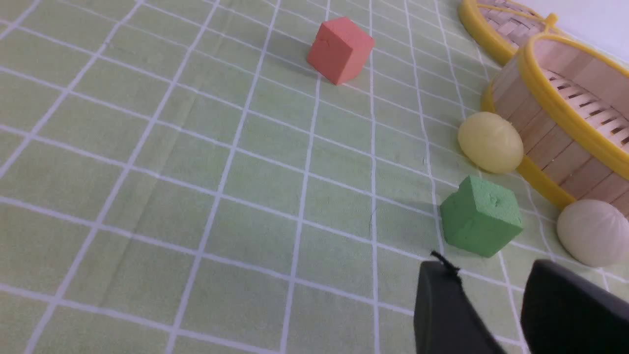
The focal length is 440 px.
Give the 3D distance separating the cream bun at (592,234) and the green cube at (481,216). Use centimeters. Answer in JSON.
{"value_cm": 10.7}
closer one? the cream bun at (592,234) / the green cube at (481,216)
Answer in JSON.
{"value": "green cube"}
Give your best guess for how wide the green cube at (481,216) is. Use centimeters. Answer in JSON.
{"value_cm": 5.2}
